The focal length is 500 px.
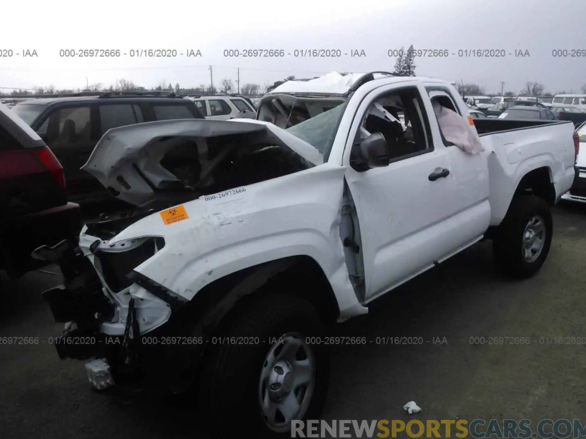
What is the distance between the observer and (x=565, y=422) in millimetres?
2982

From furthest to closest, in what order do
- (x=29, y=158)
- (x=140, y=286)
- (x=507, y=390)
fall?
(x=29, y=158)
(x=507, y=390)
(x=140, y=286)

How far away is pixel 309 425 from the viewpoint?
2.86m

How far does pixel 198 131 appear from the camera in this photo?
8.64ft

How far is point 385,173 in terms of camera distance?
11.0 ft

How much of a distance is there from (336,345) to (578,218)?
5.44 metres

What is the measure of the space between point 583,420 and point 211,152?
108 inches

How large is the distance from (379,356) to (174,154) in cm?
214

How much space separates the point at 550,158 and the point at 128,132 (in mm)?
4387

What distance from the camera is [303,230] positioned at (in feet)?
9.08

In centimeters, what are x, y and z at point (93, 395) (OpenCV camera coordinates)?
(-133, 117, 336)

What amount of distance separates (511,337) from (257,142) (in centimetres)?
263

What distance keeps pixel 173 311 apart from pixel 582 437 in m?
2.43

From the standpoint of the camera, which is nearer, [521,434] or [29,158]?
[521,434]

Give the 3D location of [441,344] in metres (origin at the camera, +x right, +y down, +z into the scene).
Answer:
(1.17, 0.98, 3.93)

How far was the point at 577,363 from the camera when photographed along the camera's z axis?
142 inches

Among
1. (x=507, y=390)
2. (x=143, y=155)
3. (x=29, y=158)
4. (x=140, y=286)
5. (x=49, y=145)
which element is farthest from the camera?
(x=49, y=145)

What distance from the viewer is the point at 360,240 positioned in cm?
312

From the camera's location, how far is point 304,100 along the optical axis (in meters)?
4.06

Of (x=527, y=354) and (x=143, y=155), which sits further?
(x=527, y=354)

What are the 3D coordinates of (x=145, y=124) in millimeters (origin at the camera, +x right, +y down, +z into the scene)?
(-740, -477, 2538)

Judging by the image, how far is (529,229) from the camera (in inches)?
198

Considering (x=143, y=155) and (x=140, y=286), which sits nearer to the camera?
(x=140, y=286)
